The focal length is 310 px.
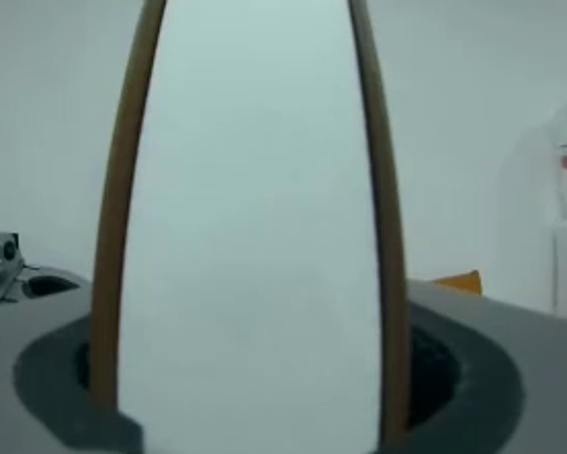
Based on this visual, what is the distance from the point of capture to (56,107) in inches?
36.18

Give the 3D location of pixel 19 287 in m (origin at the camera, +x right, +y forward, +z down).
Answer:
(-0.224, 0.227, 0.069)

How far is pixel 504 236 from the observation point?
45.32 inches

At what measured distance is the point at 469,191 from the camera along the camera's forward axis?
1.108m

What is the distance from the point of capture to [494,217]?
3.724 feet

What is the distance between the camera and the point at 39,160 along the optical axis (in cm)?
94.4

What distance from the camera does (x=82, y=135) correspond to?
0.945 metres

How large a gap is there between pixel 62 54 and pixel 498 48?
1849 millimetres

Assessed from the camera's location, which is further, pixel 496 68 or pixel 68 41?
pixel 496 68

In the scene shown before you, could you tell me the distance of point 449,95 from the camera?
1.051 metres

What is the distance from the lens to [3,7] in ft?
2.663

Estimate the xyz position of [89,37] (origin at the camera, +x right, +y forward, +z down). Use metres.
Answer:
(-0.757, 0.886, -0.678)

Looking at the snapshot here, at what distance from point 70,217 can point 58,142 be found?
0.935 ft

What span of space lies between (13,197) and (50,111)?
36.8cm

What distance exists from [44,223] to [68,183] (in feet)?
0.618

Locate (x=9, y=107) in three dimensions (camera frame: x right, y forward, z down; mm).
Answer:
(-1100, 898, -393)

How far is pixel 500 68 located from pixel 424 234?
789 mm

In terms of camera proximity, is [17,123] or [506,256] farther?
[506,256]

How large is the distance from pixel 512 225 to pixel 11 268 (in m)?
1.488

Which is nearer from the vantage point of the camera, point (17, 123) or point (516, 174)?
point (17, 123)

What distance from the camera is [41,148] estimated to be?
3.078ft
